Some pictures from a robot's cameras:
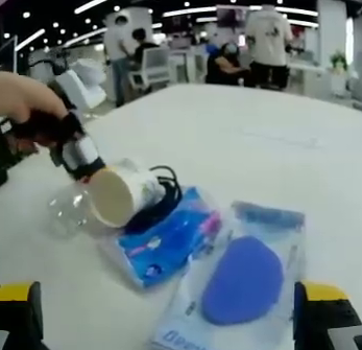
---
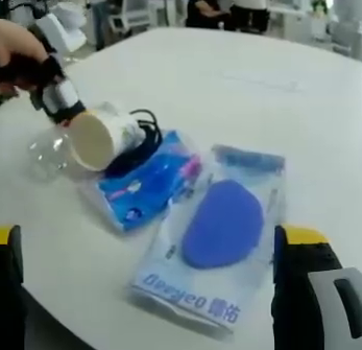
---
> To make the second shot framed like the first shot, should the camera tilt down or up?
up
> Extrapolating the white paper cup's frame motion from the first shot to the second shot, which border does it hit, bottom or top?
top
